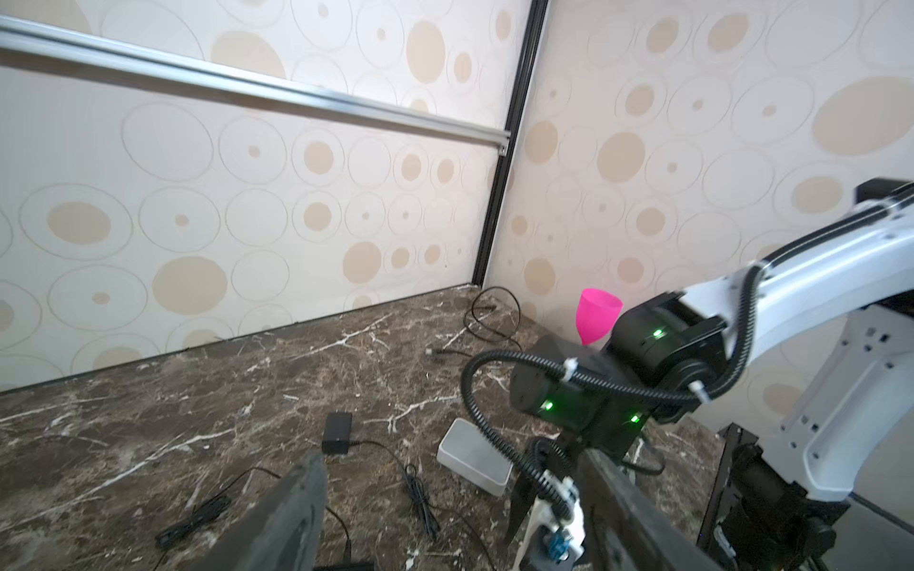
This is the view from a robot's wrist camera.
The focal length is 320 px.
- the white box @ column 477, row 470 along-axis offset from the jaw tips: 22.5 centimetres
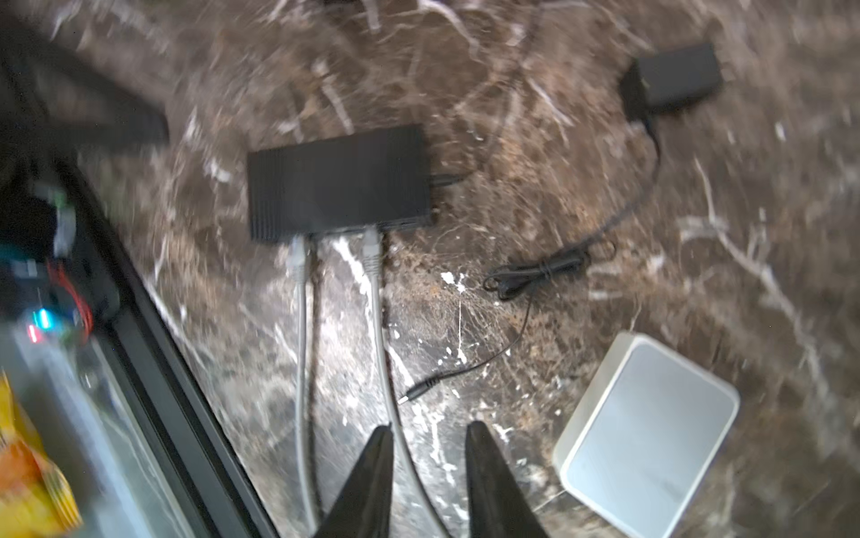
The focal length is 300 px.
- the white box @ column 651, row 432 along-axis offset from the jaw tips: 6.0 centimetres
